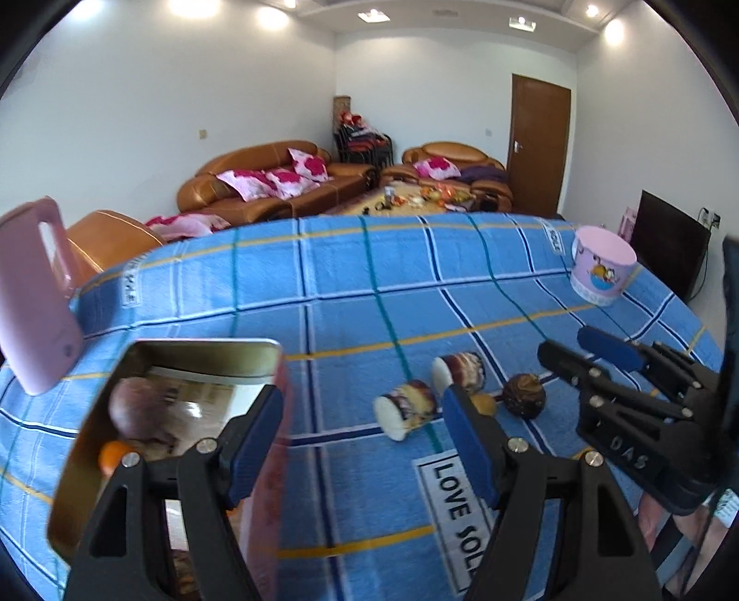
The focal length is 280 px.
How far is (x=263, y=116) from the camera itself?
240.2cm

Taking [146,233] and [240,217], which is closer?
[146,233]

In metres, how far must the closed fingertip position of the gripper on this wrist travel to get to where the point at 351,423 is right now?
0.07

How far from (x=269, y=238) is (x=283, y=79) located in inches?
139.63

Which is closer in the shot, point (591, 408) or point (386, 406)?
point (591, 408)

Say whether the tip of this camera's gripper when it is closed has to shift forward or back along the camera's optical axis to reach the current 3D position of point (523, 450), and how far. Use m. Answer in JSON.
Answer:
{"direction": "back", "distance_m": 0.062}

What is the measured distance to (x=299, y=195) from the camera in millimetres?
2179

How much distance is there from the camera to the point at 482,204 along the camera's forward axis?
2659mm

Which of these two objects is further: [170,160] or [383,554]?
[170,160]

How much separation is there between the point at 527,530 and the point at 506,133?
4.34 metres

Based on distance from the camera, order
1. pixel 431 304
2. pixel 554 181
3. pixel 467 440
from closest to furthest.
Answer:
pixel 467 440, pixel 431 304, pixel 554 181

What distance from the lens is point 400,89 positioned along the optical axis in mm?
3063

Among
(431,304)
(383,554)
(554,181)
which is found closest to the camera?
(383,554)

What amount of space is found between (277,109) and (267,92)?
0.28 m

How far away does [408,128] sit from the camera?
3.38m

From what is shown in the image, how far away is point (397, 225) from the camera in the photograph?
33.2cm

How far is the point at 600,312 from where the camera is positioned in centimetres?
28.6

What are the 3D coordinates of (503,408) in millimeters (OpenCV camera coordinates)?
(111, 71, 191)

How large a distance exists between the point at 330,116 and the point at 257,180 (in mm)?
2479

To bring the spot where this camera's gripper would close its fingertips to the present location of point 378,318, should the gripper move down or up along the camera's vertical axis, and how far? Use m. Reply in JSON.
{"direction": "up", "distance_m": 0.033}

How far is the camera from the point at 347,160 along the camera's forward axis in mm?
3455

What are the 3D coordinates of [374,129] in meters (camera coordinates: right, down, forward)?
(0.197, -2.774, 3.536)

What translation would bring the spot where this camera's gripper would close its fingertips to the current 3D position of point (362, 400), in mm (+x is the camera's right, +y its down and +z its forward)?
(2, 28, 74)

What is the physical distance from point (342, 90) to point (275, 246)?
14.905 ft

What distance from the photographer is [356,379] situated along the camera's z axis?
22.0 cm

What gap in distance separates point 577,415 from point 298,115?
389.2cm

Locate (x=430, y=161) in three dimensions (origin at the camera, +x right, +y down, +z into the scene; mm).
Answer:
(830, -1846, 2936)
